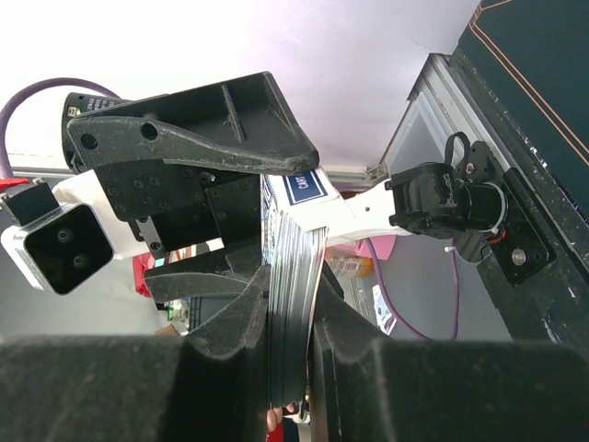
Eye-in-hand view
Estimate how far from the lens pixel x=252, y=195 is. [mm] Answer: ~213 mm
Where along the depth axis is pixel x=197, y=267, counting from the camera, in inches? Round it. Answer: ~8 in
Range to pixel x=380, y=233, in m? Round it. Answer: ~0.47 m
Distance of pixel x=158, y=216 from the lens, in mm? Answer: ~218 mm
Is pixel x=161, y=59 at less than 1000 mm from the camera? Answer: Yes
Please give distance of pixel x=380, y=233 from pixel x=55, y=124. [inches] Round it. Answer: ~24 in
